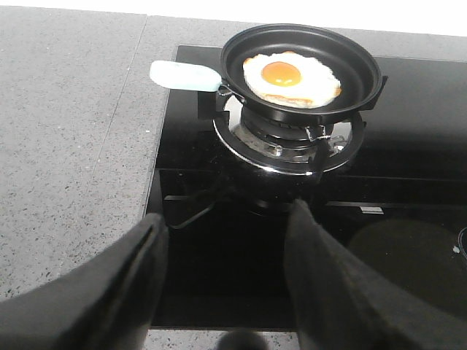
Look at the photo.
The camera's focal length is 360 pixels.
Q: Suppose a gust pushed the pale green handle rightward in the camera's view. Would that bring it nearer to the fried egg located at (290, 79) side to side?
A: yes
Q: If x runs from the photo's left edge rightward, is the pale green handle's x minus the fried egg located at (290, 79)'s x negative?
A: yes
